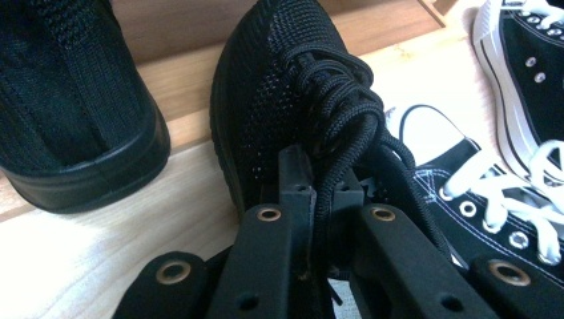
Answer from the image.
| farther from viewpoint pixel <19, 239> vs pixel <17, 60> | pixel <19, 239> |
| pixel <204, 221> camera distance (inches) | 7.4 |
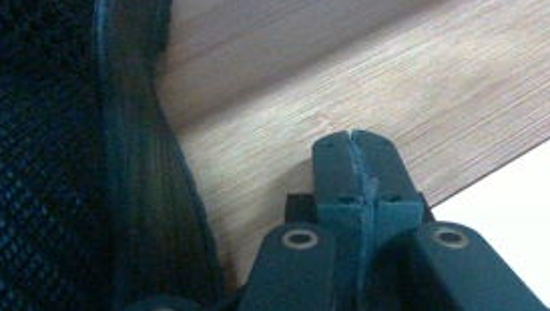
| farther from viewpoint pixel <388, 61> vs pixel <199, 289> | pixel <388, 61> |
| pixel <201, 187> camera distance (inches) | 4.9 |
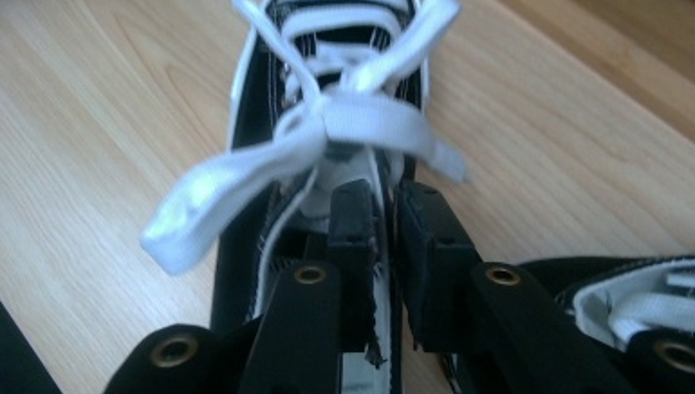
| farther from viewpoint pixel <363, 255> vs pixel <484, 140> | pixel <484, 140> |
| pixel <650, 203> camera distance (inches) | 7.4 |
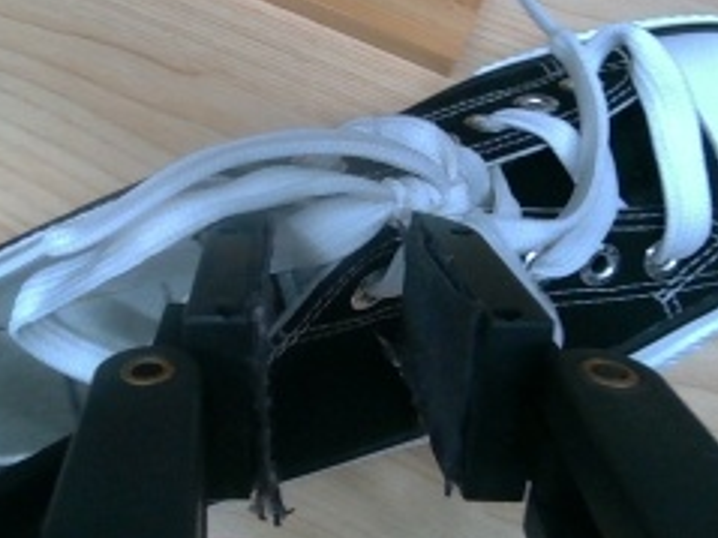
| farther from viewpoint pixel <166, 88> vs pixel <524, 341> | pixel <166, 88> |
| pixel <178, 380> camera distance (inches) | 2.7 |
